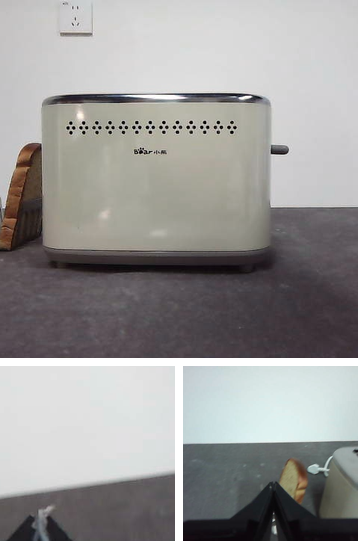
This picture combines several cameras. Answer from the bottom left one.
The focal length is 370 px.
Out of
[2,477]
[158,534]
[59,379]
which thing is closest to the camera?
[158,534]

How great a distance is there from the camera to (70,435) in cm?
81.2

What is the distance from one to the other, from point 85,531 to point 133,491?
187 mm

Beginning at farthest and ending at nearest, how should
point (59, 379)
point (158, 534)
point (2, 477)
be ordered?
point (2, 477), point (59, 379), point (158, 534)

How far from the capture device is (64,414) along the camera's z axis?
79.5 cm

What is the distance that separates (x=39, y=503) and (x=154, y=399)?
0.332 meters

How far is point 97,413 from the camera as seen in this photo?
0.805m

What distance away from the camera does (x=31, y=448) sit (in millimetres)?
807

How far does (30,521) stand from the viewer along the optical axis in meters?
0.120

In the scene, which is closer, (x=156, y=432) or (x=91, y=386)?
(x=91, y=386)

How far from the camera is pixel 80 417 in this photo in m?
0.802

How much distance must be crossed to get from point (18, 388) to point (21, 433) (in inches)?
3.80

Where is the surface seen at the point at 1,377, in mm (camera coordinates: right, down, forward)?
(-177, -157, 749)

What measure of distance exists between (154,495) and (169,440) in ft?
0.442

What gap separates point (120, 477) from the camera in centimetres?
86.3

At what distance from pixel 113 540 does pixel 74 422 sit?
27.9 cm

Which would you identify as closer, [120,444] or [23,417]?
[23,417]

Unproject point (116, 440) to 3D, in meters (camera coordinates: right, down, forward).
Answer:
(0.064, -0.028, 0.832)

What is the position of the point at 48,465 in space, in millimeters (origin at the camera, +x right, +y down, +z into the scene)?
(-87, 27, 826)

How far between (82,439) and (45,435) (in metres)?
0.082

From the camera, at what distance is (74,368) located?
767 mm

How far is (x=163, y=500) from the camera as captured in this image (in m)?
0.766
